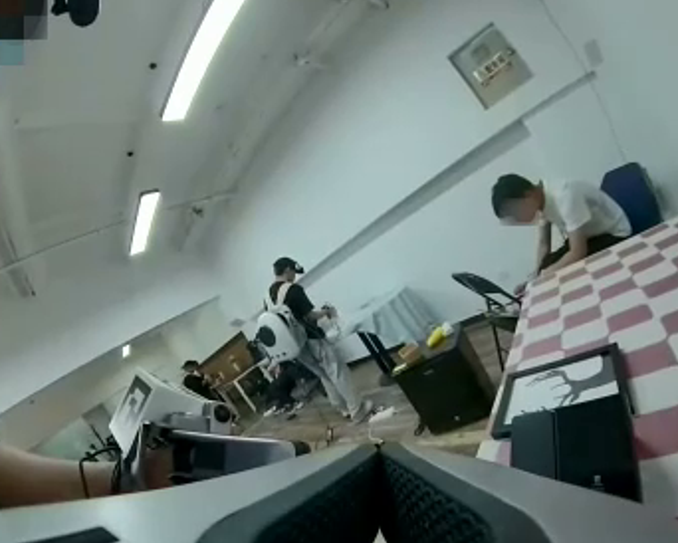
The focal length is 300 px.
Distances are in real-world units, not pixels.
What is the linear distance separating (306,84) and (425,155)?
1.512 metres

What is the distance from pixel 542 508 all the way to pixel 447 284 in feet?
9.775

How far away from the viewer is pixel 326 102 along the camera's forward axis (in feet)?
9.483

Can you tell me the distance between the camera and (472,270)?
8.674ft

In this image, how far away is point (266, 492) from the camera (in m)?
0.069

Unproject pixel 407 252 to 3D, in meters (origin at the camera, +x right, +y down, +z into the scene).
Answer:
(0.690, -0.197, 2.993)

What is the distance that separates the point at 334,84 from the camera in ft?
9.070

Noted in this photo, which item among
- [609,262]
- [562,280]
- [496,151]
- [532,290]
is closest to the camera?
[609,262]

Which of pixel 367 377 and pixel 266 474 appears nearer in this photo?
pixel 266 474

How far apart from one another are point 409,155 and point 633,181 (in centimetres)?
181.3

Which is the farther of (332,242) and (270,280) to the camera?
(270,280)

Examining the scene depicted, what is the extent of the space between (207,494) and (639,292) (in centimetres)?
69.9

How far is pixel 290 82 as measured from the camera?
279.3 centimetres

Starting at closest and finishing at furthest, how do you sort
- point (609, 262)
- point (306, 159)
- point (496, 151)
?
point (609, 262)
point (496, 151)
point (306, 159)

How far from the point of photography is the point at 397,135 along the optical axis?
2.601 meters

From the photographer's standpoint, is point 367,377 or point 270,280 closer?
point 367,377

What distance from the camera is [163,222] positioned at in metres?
4.135

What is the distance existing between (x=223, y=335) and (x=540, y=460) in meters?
6.330

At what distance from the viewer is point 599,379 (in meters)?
0.309

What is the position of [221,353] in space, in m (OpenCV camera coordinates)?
(-2.436, 1.639, 5.885)

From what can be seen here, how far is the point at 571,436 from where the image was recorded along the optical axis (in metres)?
0.195

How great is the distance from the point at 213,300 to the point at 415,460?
5.668 meters

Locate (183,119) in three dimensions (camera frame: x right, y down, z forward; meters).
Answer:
(-1.618, -1.561, 2.838)
